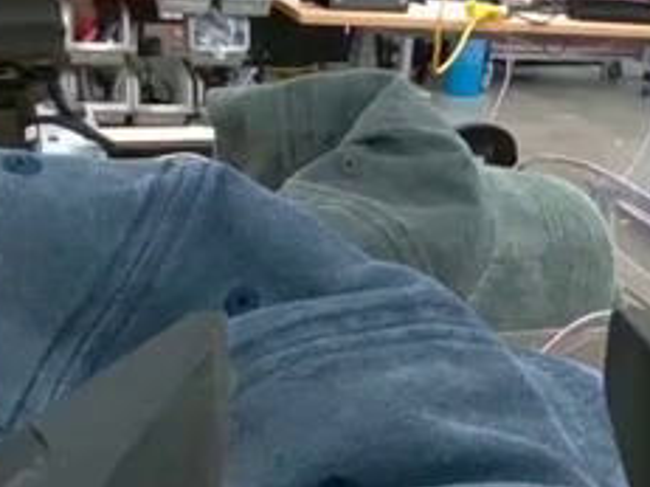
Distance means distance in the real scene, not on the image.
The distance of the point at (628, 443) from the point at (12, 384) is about 16.9 centimetres.
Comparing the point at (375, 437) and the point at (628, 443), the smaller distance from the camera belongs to the point at (628, 443).
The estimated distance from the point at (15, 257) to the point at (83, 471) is 17.5 centimetres.
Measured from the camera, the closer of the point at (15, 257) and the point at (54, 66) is the point at (15, 257).
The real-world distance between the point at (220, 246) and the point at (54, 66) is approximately 49.7 centimetres.
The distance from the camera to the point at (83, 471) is 6.8 centimetres.
